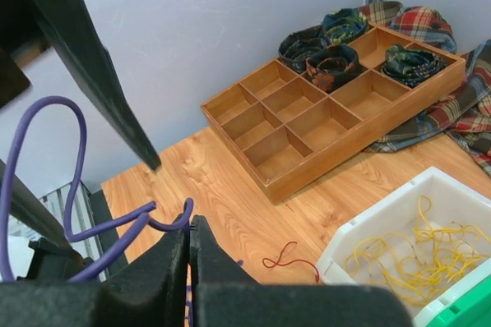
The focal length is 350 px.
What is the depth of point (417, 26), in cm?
61.2
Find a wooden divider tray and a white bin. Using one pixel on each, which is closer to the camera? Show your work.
Wooden divider tray: pixel (293, 130), depth: about 55.7 cm
White bin: pixel (460, 204), depth: about 39.0 cm
Compare the depths: 39.0 < 55.7
Answer: white bin
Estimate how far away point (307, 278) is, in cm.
44.7
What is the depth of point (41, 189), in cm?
69.8
